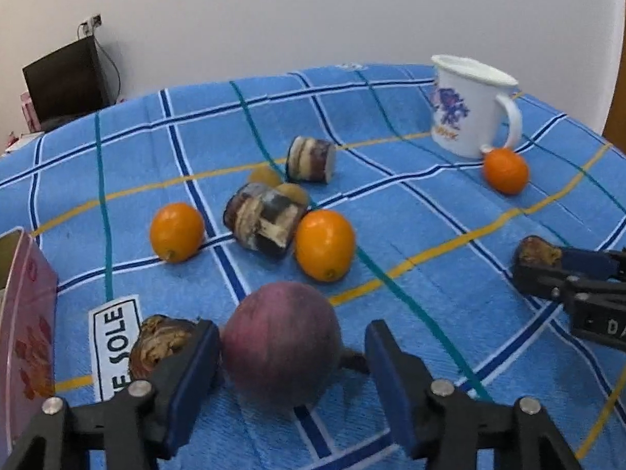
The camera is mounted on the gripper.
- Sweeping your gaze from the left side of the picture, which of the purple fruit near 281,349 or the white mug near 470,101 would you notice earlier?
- The purple fruit.
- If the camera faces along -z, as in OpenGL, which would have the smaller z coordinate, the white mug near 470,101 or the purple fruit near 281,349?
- The white mug.
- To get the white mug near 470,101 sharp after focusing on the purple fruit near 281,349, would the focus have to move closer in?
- No.
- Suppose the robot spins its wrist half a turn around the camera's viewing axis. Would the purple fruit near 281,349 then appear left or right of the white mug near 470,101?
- Right.
